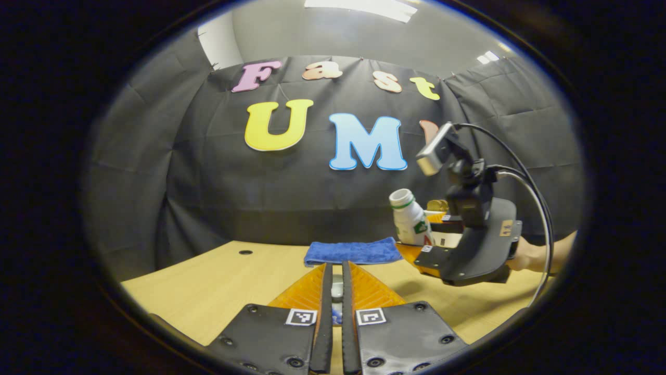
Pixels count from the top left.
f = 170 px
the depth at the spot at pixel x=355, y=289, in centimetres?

8.1 centimetres

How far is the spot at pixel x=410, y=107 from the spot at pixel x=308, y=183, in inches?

30.3 inches

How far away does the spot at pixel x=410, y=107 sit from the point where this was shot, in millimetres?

791 millimetres

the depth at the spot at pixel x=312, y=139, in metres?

0.735 metres

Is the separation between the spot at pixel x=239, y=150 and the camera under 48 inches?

yes

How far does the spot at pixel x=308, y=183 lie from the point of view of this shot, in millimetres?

717 millimetres

